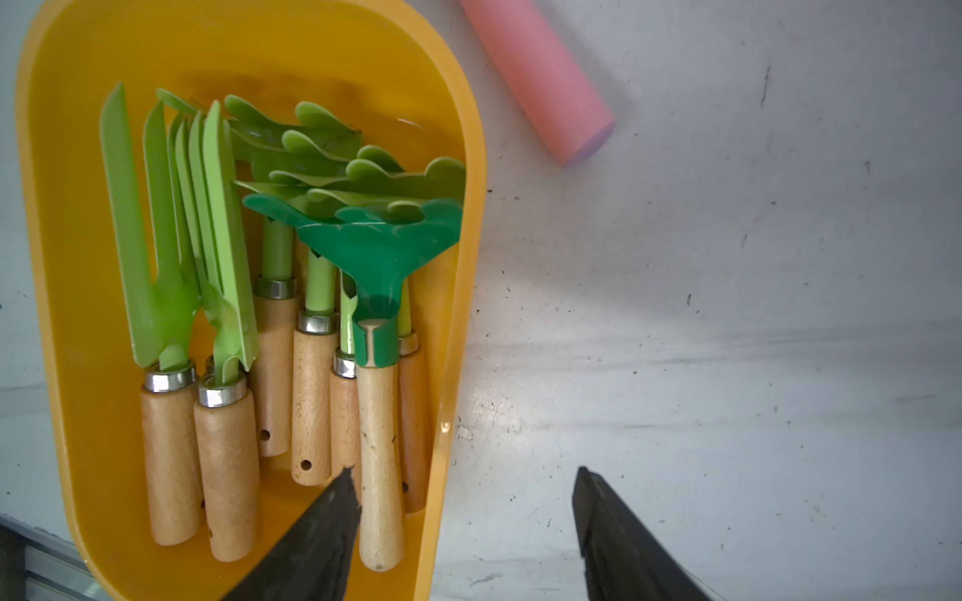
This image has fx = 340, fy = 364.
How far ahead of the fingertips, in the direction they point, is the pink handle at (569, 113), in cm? approximately 8.3 cm
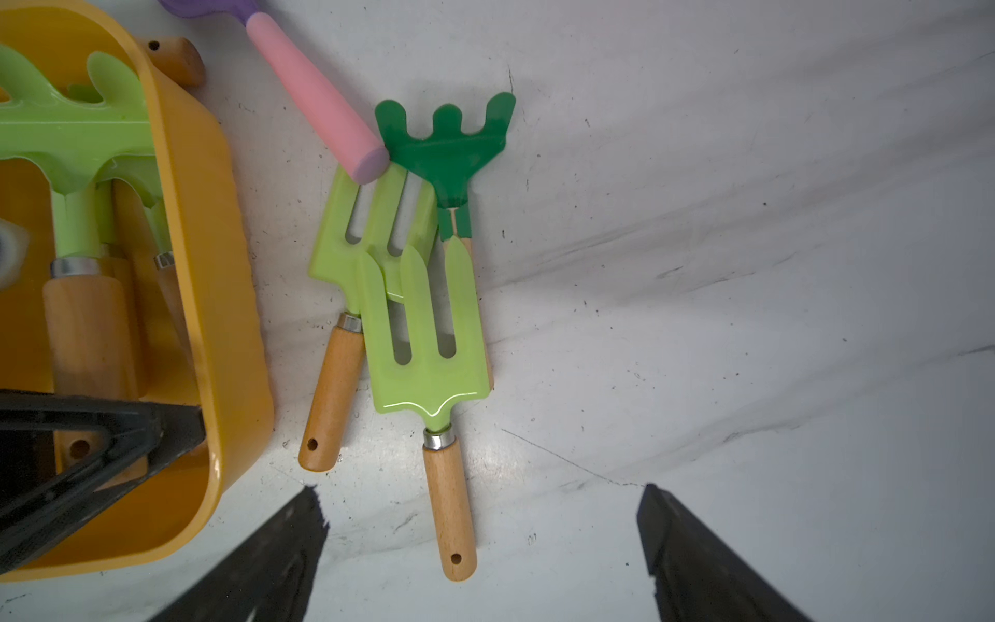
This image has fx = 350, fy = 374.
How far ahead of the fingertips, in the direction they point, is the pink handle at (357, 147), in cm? approximately 14.6 cm
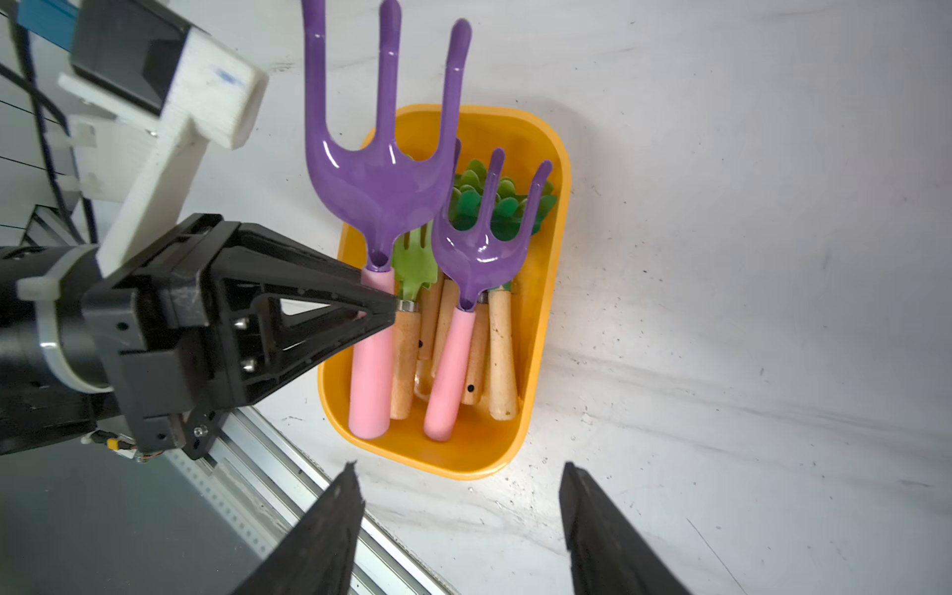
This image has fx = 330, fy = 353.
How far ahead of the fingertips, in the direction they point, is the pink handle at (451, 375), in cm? approximately 13.9 cm
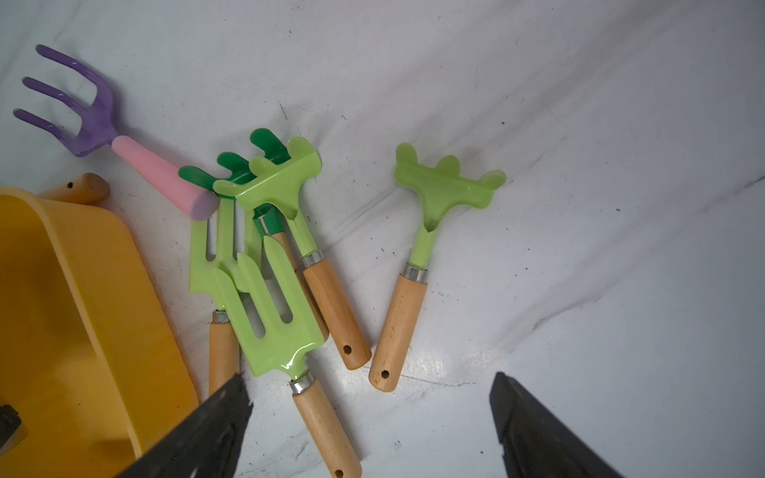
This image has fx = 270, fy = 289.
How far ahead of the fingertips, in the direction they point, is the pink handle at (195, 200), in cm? approximately 13.7 cm
